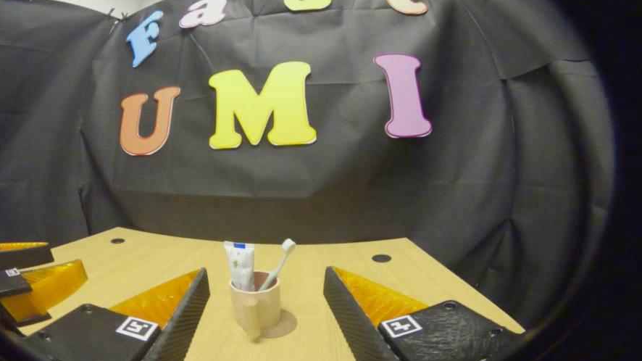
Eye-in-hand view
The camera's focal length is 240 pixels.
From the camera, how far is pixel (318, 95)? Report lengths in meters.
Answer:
0.690m, roughly.
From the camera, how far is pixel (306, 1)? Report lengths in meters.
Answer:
0.674m, roughly.
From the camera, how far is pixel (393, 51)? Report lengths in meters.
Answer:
0.658m, roughly.
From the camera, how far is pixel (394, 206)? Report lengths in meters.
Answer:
0.719m, roughly.
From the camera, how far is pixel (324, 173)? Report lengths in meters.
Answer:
0.698m, roughly.
